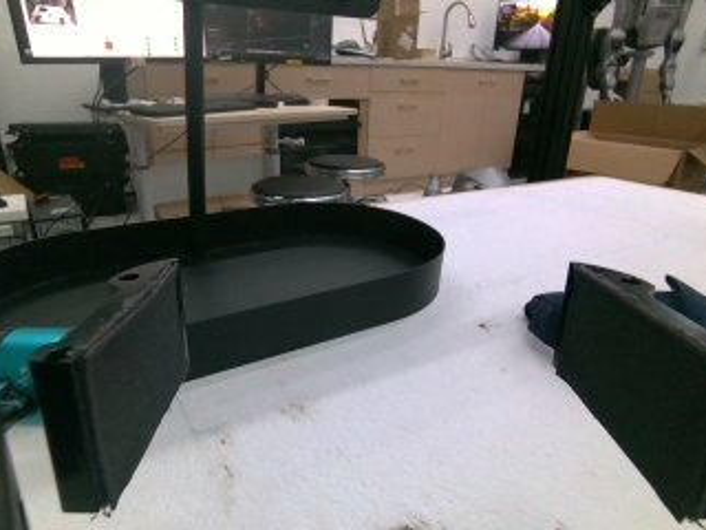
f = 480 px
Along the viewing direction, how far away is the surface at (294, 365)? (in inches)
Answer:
9 inches.
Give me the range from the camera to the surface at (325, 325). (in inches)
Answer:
10 inches.
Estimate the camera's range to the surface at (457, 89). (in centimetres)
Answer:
324 centimetres.
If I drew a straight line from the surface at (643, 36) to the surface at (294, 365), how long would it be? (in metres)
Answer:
3.56 metres.
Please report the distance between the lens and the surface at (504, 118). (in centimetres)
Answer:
357 centimetres.
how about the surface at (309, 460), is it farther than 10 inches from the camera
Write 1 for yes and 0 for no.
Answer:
0
